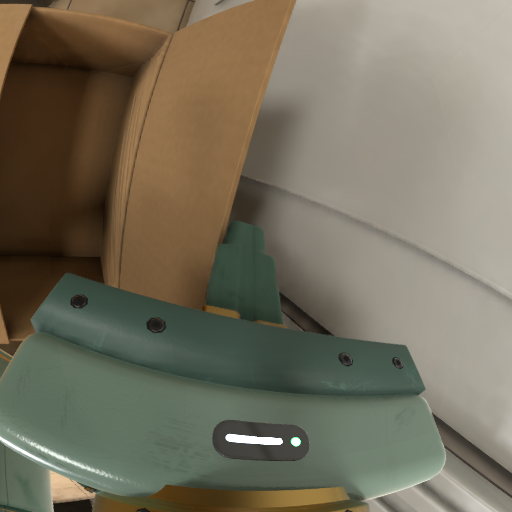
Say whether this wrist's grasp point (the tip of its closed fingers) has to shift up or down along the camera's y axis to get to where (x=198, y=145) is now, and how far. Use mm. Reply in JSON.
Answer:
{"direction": "up", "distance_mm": 49}

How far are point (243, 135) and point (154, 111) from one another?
0.107 metres

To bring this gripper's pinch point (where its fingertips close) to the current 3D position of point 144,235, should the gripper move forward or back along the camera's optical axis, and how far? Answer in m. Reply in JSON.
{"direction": "forward", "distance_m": 0.027}

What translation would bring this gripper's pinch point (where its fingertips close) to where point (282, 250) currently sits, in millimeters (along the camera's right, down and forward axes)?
(33, 5, 96)

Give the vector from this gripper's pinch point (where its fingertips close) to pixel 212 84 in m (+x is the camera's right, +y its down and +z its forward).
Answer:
(-0.016, -0.084, -0.031)

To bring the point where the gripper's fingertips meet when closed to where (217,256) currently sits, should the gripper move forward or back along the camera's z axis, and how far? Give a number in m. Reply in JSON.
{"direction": "back", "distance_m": 0.042}

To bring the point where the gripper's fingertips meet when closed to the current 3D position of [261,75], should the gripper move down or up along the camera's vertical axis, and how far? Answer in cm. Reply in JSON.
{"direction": "up", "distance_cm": 7.1}

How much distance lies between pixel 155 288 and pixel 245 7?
19.0 centimetres

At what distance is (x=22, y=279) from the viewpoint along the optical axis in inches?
9.98

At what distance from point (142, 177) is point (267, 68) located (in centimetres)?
12.5

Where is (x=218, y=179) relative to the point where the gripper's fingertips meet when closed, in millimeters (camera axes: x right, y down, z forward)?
(-10, -26, -31)

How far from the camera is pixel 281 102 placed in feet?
0.736

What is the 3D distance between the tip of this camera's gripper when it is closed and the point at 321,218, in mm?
86

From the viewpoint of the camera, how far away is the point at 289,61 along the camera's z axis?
20.9cm

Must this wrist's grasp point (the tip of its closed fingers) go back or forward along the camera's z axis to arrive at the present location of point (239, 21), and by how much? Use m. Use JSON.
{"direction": "back", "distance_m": 0.047}

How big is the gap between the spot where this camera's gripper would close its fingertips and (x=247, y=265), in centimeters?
4.3

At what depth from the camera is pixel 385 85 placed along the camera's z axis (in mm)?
140

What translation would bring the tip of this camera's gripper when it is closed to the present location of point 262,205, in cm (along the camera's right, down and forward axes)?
(1.4, -4.2, 11.7)

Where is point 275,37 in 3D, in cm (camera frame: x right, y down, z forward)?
(0.9, -10.2, 9.2)

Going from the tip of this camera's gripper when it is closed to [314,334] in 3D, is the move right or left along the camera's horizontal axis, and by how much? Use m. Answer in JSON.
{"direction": "right", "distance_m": 0.024}
